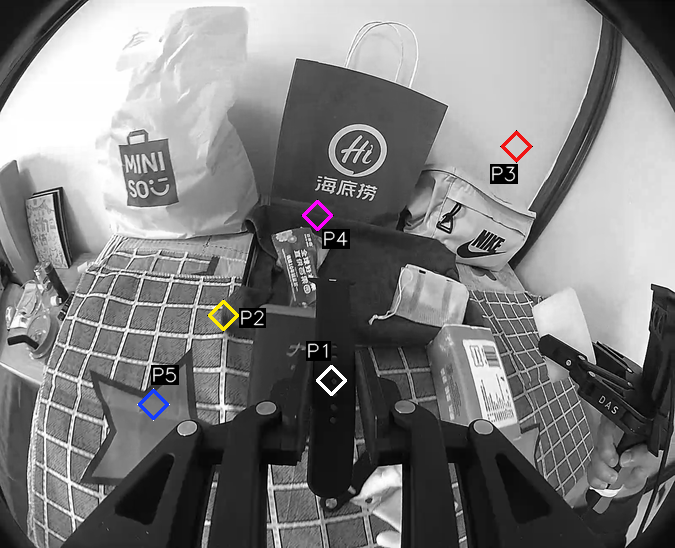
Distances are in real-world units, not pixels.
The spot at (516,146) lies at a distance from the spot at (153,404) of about 81.9 cm.
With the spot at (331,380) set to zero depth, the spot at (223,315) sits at 15.0 cm.
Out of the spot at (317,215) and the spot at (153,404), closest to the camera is the spot at (153,404).
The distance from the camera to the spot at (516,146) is 44.1 cm.
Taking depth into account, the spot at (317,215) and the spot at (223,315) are 22.6 cm apart.
